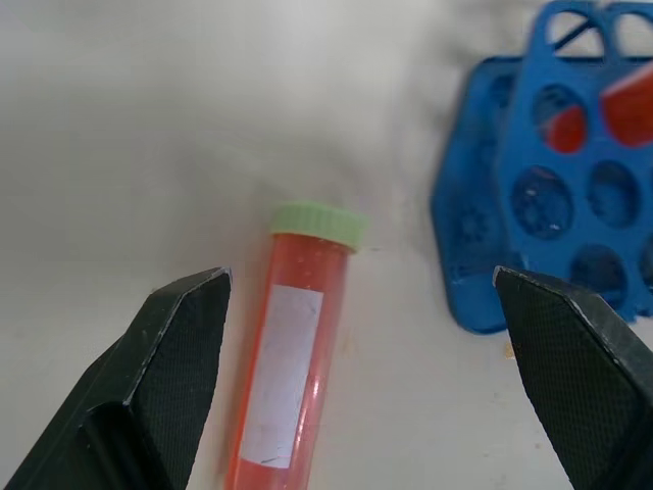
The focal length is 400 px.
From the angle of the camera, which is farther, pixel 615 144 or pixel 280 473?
pixel 615 144

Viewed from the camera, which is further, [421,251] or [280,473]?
[421,251]

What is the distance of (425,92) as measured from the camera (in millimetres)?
182

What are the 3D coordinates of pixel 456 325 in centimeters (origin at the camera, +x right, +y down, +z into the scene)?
(5.6, 3.2, 17.2)

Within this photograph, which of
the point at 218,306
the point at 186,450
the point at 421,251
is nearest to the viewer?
the point at 186,450

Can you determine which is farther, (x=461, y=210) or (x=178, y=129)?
(x=461, y=210)

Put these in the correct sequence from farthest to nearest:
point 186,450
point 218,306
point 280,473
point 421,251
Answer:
point 421,251
point 280,473
point 218,306
point 186,450

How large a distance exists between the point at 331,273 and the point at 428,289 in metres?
0.06

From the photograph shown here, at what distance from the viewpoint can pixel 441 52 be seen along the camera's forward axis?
187 mm

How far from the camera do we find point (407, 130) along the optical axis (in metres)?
0.18

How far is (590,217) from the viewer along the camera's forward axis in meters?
0.15

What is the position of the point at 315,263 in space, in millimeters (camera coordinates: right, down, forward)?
(-4, 5, 134)

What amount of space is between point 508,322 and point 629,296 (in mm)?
91

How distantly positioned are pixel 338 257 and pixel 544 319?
7.0 centimetres

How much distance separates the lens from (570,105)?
160 mm

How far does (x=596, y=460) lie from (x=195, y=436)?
70 mm

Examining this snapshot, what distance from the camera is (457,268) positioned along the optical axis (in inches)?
6.76

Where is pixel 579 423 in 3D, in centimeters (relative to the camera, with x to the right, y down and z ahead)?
(4.4, 3.0, 6.9)

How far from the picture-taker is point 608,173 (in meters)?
0.16

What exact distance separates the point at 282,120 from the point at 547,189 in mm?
104

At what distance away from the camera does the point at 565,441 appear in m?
0.07

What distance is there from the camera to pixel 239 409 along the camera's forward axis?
141 mm

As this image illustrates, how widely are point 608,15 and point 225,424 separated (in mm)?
222
